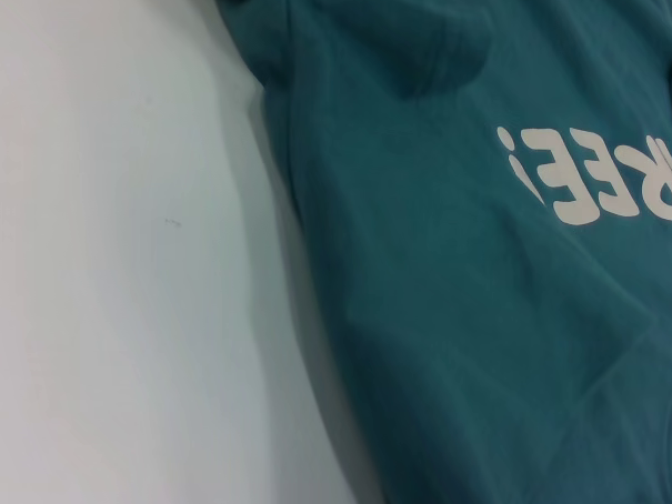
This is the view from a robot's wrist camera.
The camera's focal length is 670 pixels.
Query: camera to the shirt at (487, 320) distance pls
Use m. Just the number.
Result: 0.250
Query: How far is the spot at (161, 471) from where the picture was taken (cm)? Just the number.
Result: 17.6
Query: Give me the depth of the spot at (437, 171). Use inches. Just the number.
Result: 11.0
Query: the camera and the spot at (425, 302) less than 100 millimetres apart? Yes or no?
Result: No.
